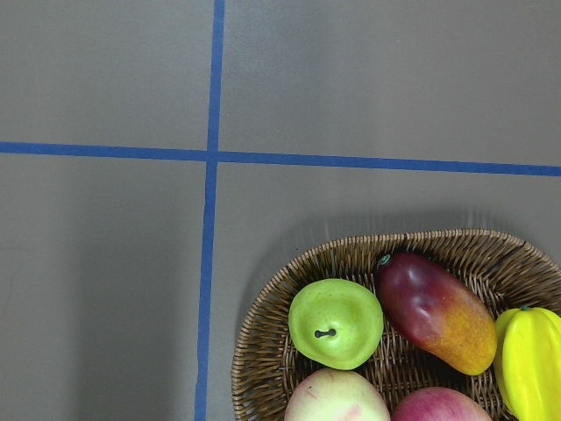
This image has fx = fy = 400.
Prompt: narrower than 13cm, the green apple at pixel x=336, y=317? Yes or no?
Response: Yes

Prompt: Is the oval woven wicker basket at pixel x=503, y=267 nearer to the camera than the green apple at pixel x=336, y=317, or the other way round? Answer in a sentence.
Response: Weighing the green apple at pixel x=336, y=317 against the oval woven wicker basket at pixel x=503, y=267 for camera distance, the nearer is the green apple.

